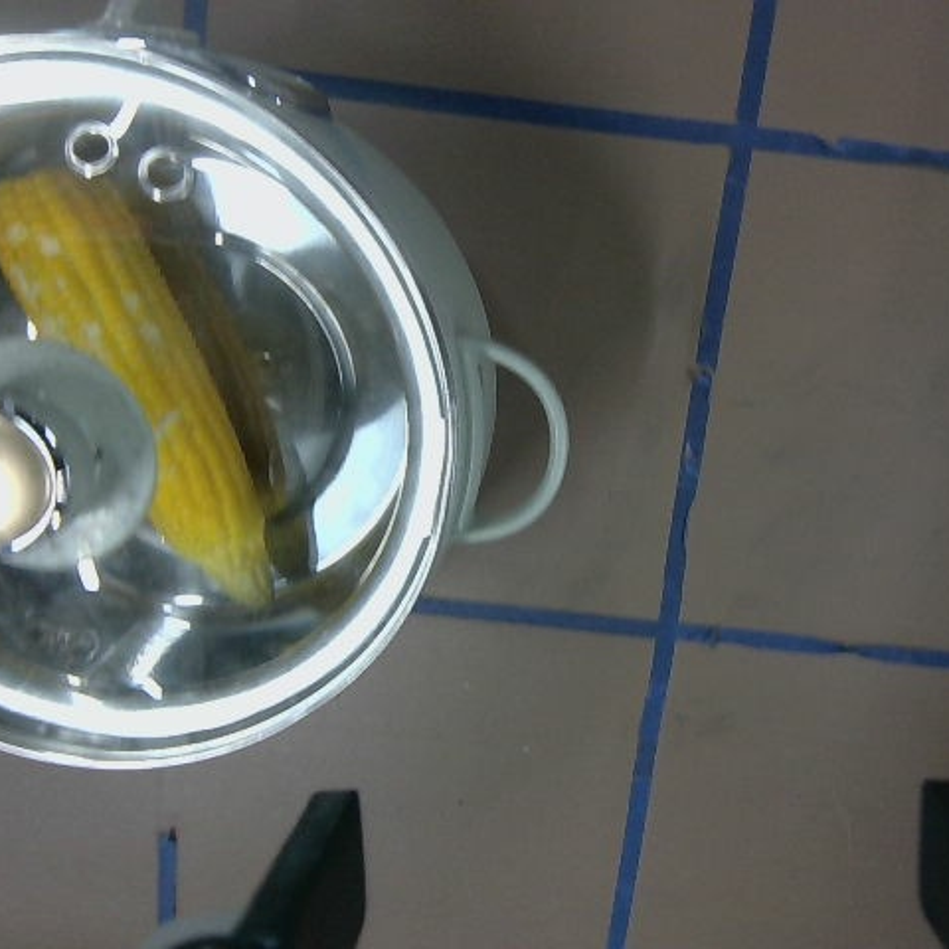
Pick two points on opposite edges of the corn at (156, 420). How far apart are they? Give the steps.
Physical size ≈ 17.7 cm
Edges: (33, 173), (249, 604)
Size in the image = √((249 - 33)² + (604 - 173)²) = 482 px
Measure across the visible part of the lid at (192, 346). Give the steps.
Physical size ≈ 23.4 cm
Edges: (192, 52), (192, 758)
Size in the image = 758 - 52 = 706 px
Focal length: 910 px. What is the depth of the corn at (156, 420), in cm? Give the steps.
Depth = focal length · physical size / size in the image = 910 · 17.7 / 482 = 33.4 cm
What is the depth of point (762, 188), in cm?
40.6
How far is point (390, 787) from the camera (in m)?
0.476
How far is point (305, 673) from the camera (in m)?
0.323
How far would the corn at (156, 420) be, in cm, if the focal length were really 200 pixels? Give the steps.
Depth = focal length · physical size / size in the image = 200 · 17.7 / 482 = 7.3 cm
